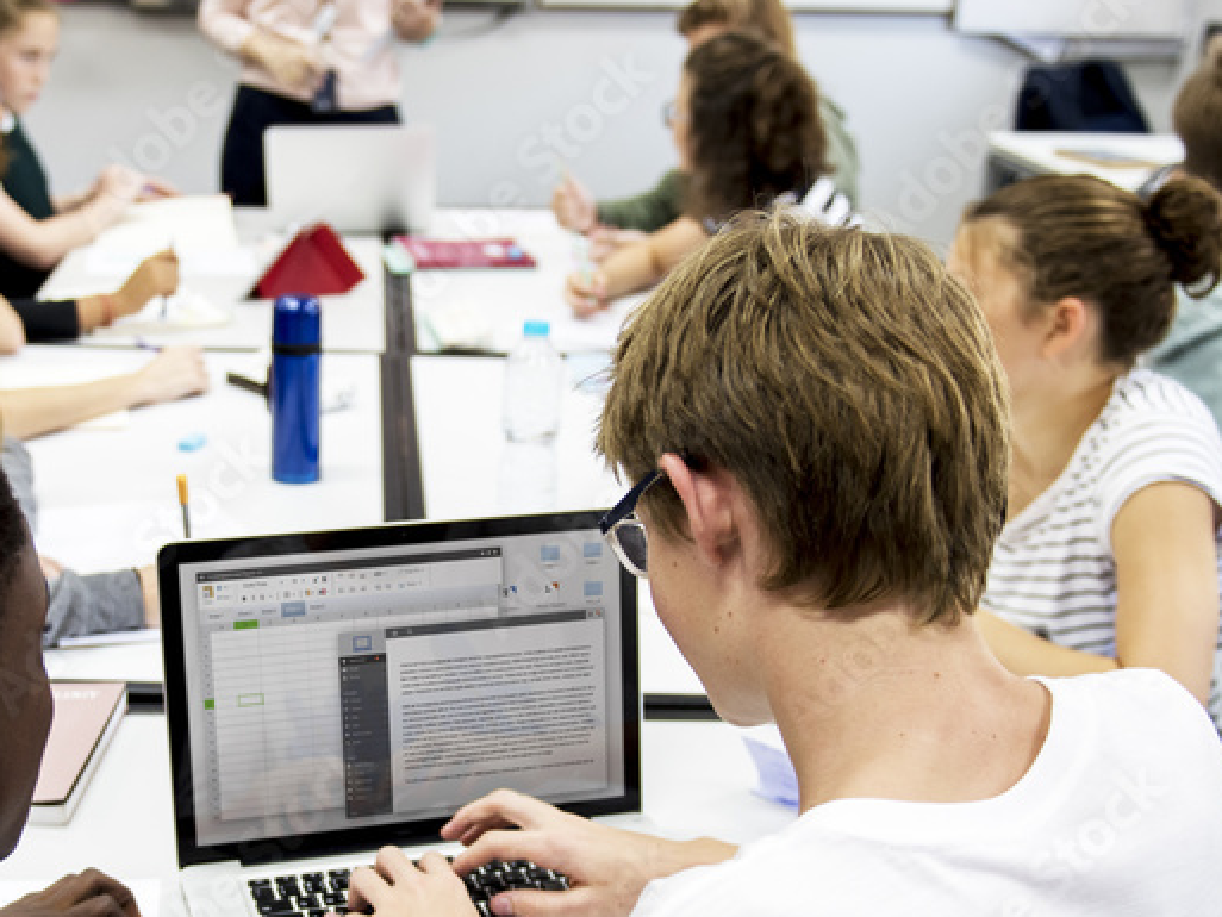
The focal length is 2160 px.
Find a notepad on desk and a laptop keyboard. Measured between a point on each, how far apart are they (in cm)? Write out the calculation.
Notepad on desk: at (465, 253), depth ≈ 344.2 cm
Laptop keyboard: at (332, 891), depth ≈ 154.6 cm
Gap in the image plane ≈ 80.8 cm
Depth gap = 344.2 − 154.6 = 189.6 cm
Total distance = √(gap in the image plane² + depth gap²) = √(80.8² + 189.6²) = 206.1 cm
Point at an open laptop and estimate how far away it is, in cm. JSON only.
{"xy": [379, 751], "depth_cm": 160.3}
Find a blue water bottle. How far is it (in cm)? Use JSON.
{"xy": [296, 389], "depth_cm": 232.9}
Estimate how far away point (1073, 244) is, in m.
1.854
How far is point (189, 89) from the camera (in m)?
4.852
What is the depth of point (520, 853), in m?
1.527
